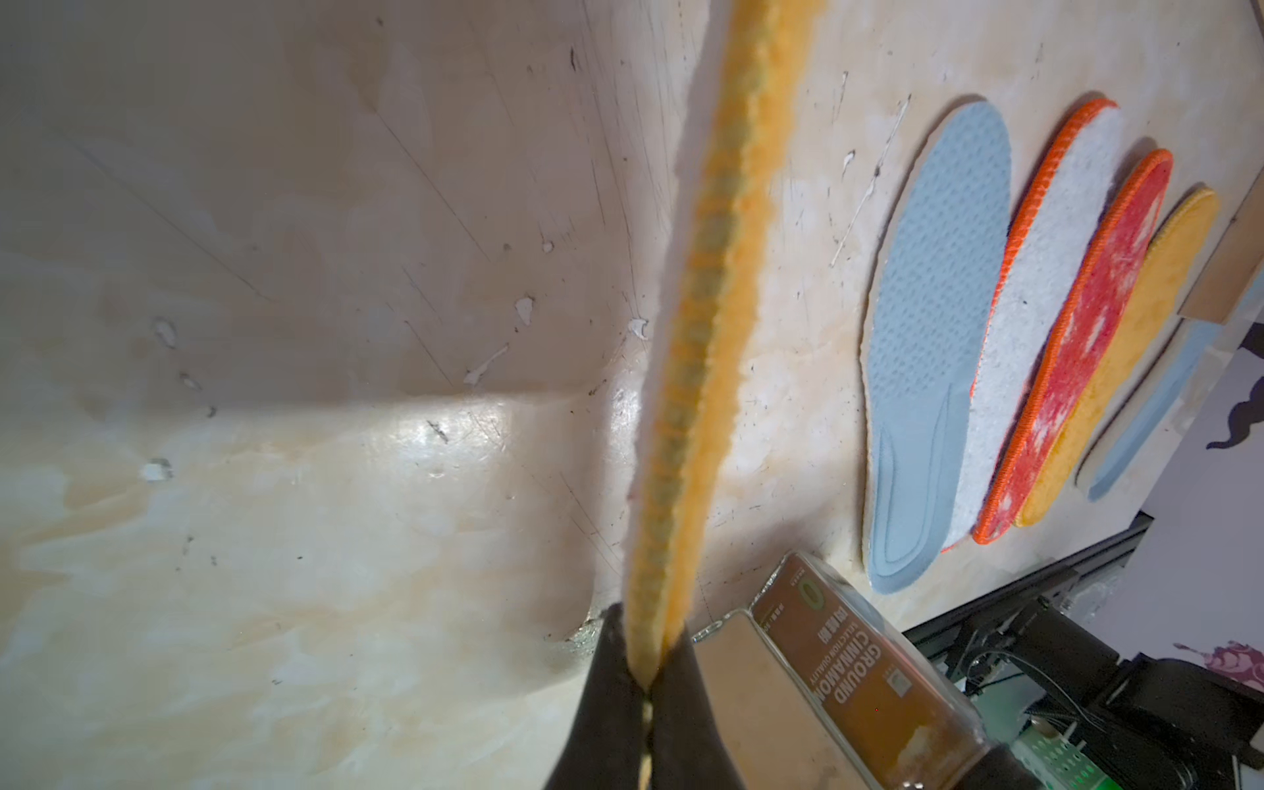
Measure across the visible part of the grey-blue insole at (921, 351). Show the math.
Real size ≈ 23.3 cm
Edges: (874, 588), (971, 103)
Size in pixels = √((971 - 874)² + (588 - 103)²) = 495 px
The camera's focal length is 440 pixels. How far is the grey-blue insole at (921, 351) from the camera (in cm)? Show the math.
Distance from the camera = focal length × real size / size in pixels = 440 × 23.3 / 495 = 20.7 cm
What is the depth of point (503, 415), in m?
0.130
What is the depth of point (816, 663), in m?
0.190
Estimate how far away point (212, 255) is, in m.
0.090
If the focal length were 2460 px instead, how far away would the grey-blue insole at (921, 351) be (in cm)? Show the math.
Distance from the camera = focal length × real size / size in pixels = 2460 × 23.3 / 495 = 115.8 cm
